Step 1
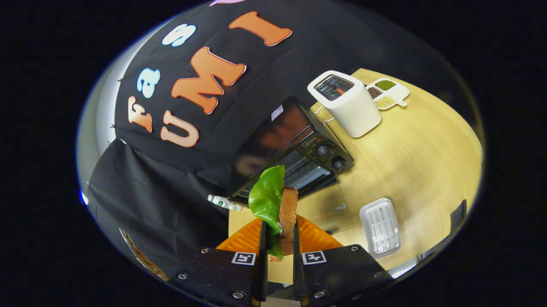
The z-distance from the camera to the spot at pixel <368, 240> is 18.3 centimeters.
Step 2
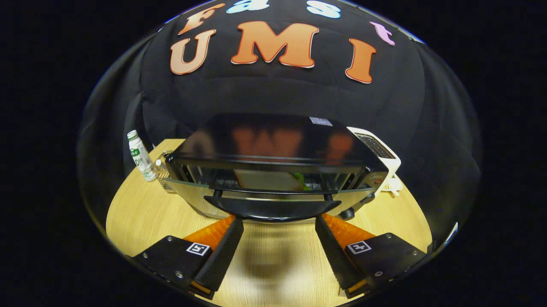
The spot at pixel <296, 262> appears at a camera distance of 18.0 centimeters.
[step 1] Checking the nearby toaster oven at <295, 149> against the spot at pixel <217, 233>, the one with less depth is the nearby toaster oven at <295, 149>.
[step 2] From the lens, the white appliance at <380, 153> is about 28.5 centimeters away.
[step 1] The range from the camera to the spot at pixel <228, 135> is 82.0 centimeters.
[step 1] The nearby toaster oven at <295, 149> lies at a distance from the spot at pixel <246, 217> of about 49.6 centimeters.
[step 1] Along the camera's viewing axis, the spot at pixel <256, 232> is 10.1 centimeters out.
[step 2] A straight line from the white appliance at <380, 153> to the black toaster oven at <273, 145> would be 29.3 centimeters long.
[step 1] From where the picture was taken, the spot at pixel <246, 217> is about 57.9 centimeters away.
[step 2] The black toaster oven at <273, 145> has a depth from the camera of 18.5 centimeters.
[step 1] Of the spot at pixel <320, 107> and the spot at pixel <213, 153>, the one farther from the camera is the spot at pixel <213, 153>.
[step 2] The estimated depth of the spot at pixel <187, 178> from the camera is 17.9 centimeters.
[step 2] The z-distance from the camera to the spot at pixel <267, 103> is 58.6 centimeters.
